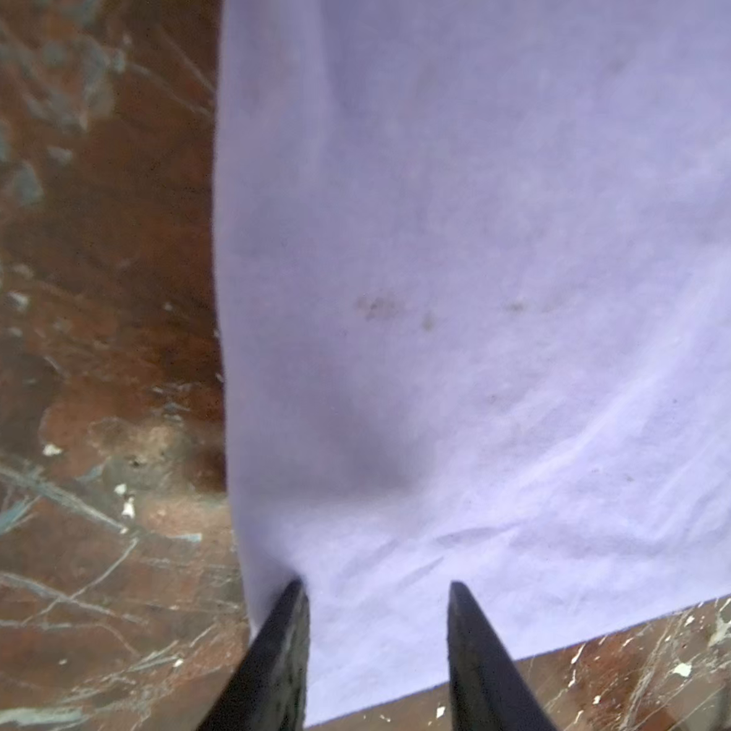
1. In this image, is the lavender cloth located at (582, 230) less than 100 mm from the tips of the fingers? Format: JSON
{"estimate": true}
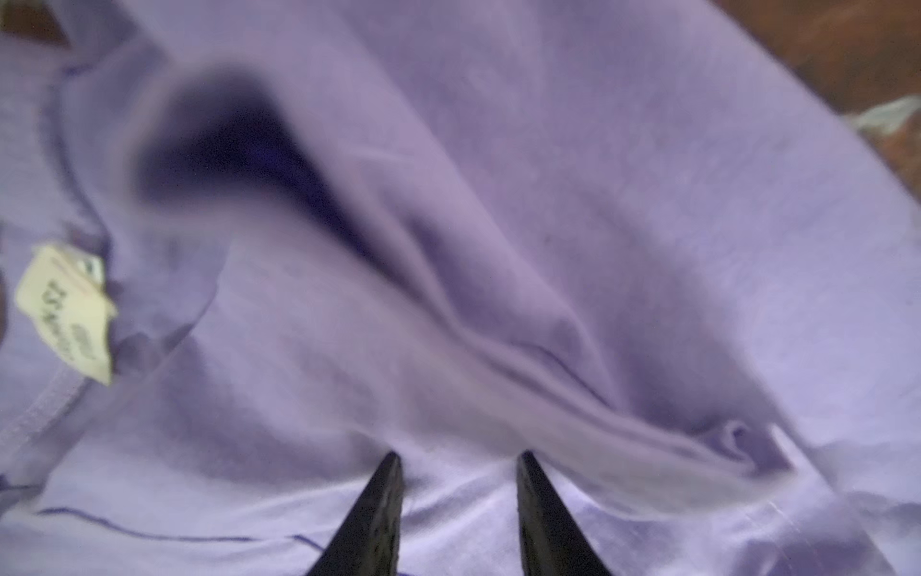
2. In this image, is the lavender cloth located at (567, 243) less than 100 mm from the tips of the fingers? Format: JSON
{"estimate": true}
